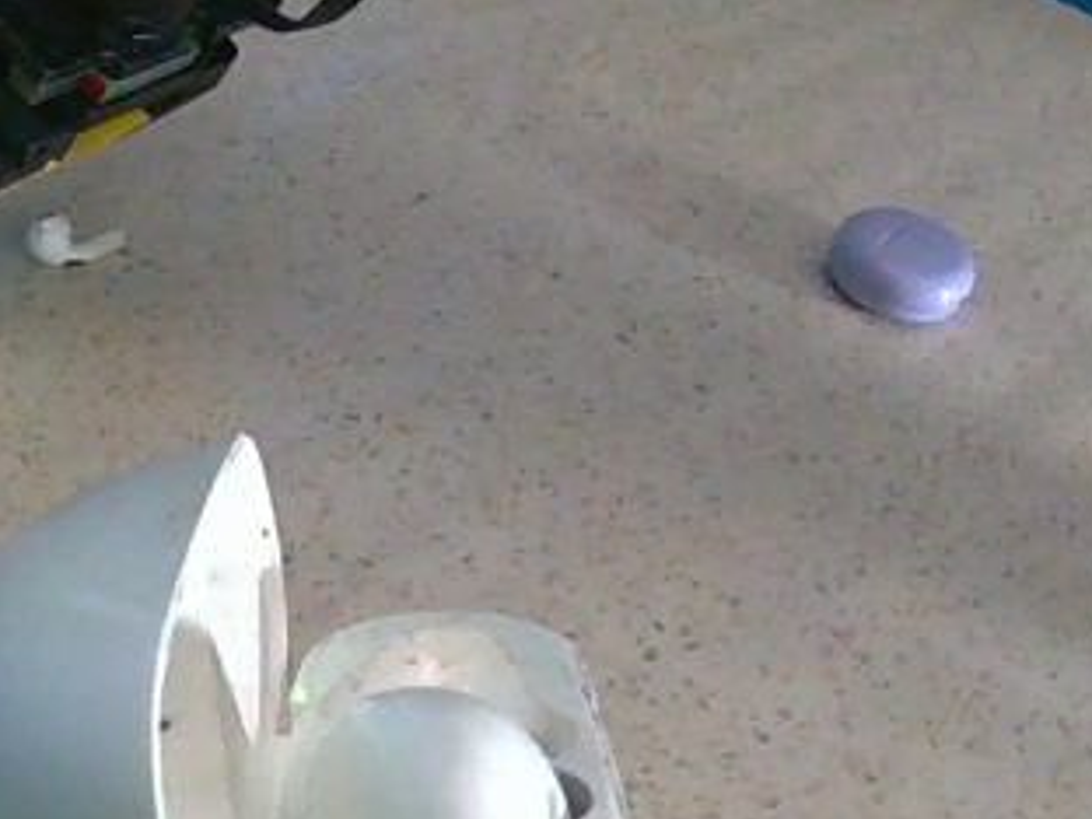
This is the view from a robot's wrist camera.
Which way, left or right, should the view swing so the shot moves off the loose earbud near <71, 243> and onto the small lilac disc near <901, 264>?
A. left
B. right
B
Which half of the photo should I crop off to keep the lid near <99, 729>, left or right?
A. left
B. right
B
A puck slides from the small lilac disc near <901, 264> horizontally toward the right border of the image. Will it go over the image's central vertical line?
A. yes
B. no
B
Would cropping away the right half of this picture keep the lid near <99, 729> in view?
A. no
B. yes
B
